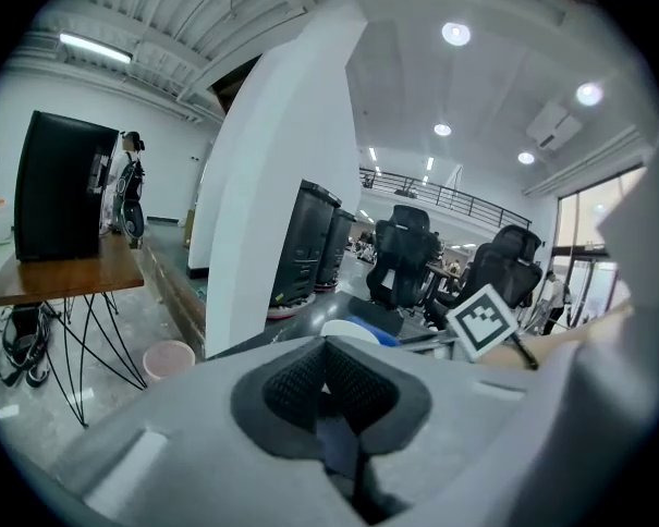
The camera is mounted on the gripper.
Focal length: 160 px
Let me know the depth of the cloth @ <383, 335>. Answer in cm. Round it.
roughly 26cm
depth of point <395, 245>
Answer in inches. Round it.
roughly 50in
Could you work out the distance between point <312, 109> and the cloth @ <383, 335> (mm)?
roughly 873mm
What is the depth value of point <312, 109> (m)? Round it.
roughly 0.56m
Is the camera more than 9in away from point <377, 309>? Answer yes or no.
yes
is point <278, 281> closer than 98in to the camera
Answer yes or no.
yes
